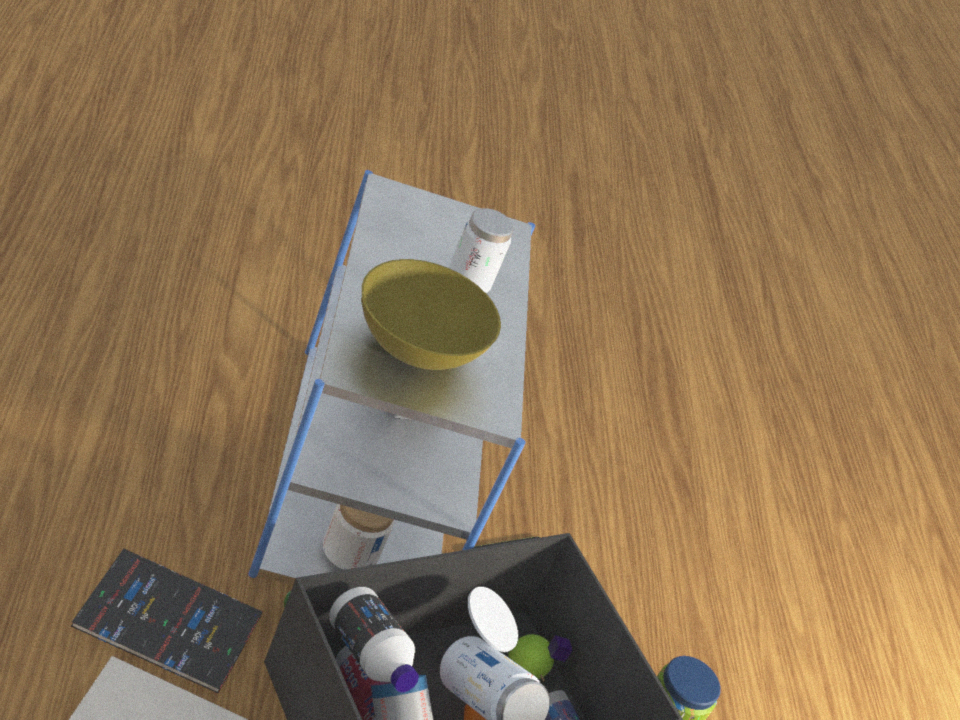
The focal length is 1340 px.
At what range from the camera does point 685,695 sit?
1749 millimetres

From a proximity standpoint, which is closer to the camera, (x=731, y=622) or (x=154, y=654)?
(x=154, y=654)

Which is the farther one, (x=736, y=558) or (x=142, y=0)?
(x=142, y=0)

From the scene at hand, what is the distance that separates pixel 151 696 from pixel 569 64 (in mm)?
2124

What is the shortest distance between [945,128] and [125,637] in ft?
9.575

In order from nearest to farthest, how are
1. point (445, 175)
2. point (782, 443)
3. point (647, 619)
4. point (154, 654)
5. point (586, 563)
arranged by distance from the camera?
point (154, 654)
point (586, 563)
point (647, 619)
point (782, 443)
point (445, 175)

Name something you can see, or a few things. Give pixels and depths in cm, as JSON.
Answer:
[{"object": "cube", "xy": [560, 648], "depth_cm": 176.1}, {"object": "bowl", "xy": [428, 314], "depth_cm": 172.4}]

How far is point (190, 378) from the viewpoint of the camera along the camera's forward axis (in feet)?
6.662

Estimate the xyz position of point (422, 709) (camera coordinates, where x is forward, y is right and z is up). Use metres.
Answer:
(1.555, -0.067, -0.405)

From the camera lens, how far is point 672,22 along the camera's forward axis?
3.685 meters

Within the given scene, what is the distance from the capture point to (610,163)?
2969 millimetres

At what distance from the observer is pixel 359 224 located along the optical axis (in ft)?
6.039

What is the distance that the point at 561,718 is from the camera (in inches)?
67.71

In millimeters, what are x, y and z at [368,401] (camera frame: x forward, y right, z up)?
(1589, -132, -49)

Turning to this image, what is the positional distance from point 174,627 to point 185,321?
60.1 centimetres

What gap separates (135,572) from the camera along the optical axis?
172.1 centimetres

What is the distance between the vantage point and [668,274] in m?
2.704

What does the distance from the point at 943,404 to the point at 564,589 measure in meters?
1.209
